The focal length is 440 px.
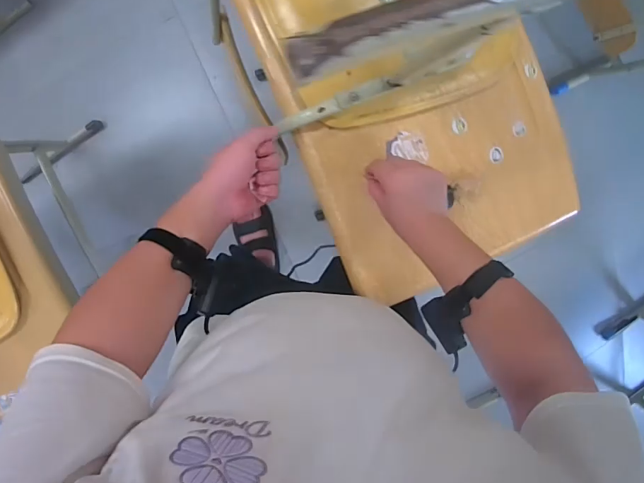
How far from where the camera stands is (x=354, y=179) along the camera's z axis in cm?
59.5

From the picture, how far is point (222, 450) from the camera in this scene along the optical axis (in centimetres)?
21.0

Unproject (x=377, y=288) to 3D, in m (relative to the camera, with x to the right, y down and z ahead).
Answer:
(0.082, 0.068, 0.636)

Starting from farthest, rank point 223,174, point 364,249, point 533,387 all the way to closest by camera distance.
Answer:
point 364,249, point 223,174, point 533,387

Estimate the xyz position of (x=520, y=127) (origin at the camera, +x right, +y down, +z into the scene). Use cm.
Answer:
(31.5, -16.9, 61.2)

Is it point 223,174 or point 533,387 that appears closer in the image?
point 533,387

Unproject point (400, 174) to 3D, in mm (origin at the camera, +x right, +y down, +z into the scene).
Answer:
(94, -78, 509)

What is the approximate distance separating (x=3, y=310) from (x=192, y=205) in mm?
410

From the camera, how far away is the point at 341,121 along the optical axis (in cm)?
57.1

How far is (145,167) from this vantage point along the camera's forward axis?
125.3 centimetres

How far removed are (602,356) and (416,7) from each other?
226.4 centimetres

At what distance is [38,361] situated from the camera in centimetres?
28.8

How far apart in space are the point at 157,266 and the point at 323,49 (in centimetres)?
29.9

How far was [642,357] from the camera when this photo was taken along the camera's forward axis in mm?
1742

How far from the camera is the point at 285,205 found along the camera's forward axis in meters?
1.402

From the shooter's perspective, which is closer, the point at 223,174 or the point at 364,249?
the point at 223,174

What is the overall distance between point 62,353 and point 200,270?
17.9 cm

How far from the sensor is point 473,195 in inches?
23.97

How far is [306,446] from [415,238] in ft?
1.049

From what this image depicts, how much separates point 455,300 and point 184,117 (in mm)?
1093

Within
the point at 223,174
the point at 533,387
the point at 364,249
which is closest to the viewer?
the point at 533,387

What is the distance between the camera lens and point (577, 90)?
141.3 centimetres
